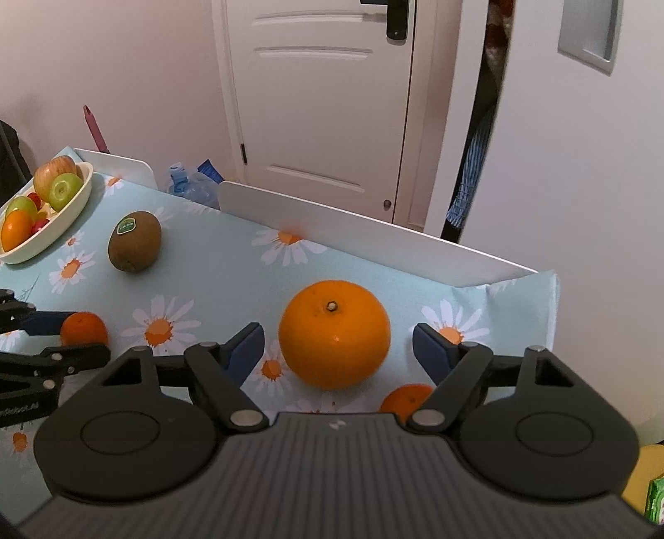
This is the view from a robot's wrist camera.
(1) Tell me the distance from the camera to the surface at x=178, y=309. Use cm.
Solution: I'd say 20.5 cm.
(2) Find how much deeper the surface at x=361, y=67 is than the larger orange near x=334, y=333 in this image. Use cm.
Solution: 77.5 cm, approximately.
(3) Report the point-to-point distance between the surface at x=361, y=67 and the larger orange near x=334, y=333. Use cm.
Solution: About 103.4 cm, straight-line.
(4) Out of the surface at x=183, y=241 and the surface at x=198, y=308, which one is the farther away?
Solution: It would be the surface at x=183, y=241.
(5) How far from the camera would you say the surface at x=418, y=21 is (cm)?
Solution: Estimated at 72.4 cm.
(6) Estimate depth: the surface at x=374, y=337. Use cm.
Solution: 14.9 cm, roughly.
